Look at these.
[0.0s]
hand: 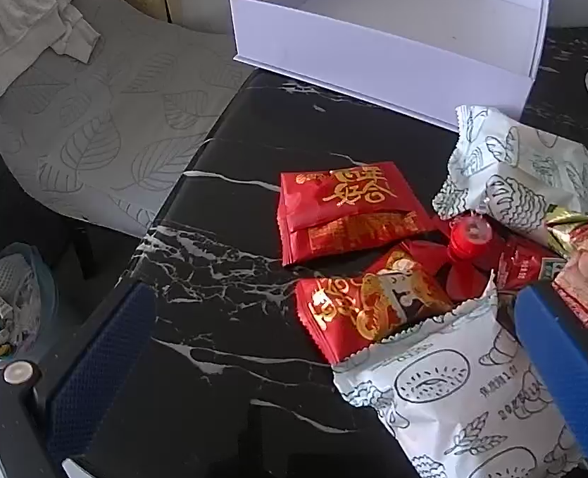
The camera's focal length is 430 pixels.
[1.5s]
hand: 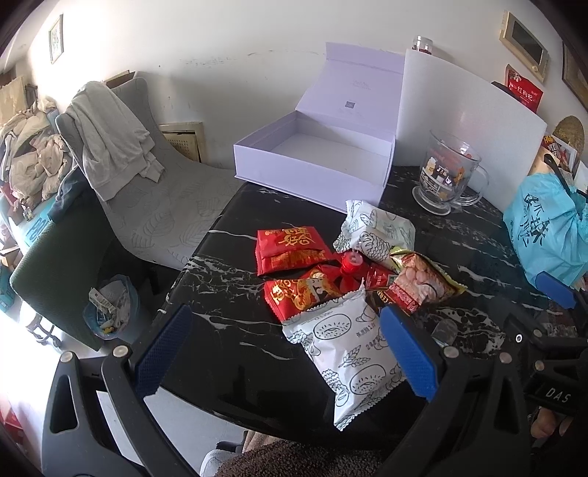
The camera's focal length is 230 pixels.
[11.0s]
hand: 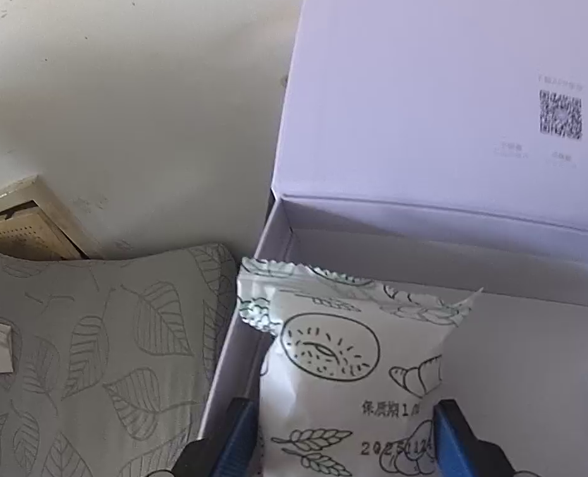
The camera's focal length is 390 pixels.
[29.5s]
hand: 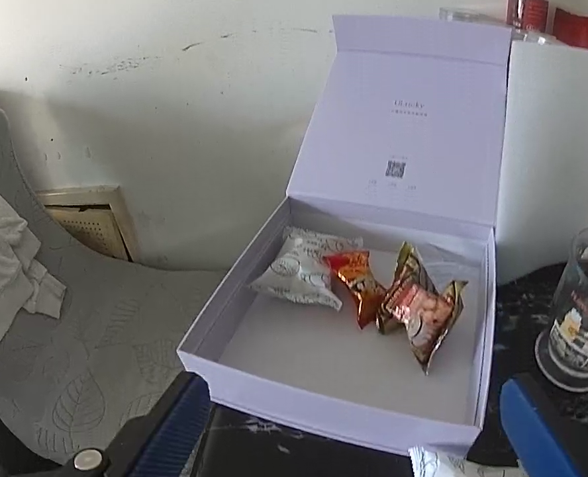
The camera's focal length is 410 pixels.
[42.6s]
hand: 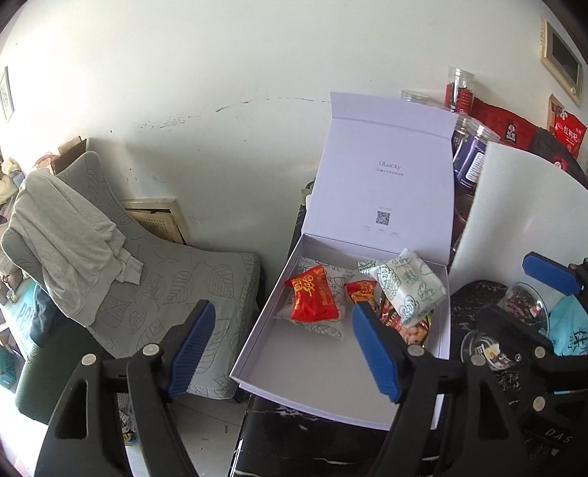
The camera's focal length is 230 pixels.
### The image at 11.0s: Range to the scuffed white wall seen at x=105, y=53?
37.1 centimetres

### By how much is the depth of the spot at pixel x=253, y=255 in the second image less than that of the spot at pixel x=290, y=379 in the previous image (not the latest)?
7.3 centimetres

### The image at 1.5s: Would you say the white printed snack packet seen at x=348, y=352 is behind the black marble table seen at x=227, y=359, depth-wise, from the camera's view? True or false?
False

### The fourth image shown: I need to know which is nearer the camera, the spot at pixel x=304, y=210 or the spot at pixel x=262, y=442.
The spot at pixel x=262, y=442

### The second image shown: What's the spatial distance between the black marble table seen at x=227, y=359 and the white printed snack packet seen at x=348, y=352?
10.5 centimetres

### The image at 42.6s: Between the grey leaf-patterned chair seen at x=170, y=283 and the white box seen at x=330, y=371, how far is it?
61.5 centimetres

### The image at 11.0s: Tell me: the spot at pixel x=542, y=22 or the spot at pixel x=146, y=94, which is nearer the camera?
The spot at pixel x=542, y=22

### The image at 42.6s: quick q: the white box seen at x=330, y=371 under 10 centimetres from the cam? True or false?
False

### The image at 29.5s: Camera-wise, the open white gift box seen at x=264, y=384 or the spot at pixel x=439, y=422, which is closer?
The spot at pixel x=439, y=422

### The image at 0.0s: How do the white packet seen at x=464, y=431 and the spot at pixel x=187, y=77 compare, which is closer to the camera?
The white packet seen at x=464, y=431

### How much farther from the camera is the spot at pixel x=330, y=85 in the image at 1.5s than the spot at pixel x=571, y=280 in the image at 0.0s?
29.2 centimetres

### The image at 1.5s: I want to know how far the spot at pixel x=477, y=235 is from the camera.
28.4 centimetres

